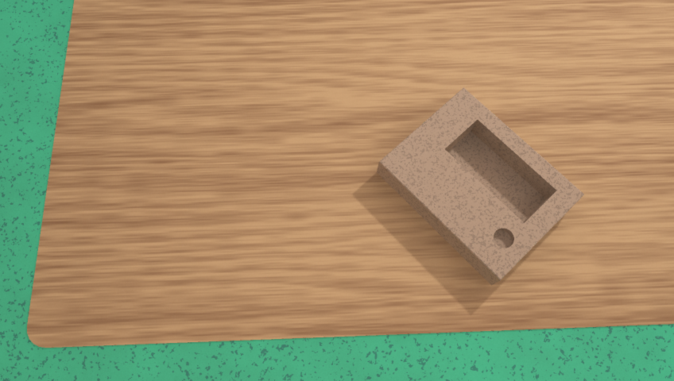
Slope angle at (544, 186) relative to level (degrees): 90 degrees
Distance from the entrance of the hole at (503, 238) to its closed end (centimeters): 0.5 cm
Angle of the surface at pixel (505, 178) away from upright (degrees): 90 degrees
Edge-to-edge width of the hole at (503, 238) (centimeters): 1.2 cm
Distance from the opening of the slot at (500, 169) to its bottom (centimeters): 1.7 cm
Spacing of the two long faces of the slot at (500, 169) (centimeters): 3.1 cm
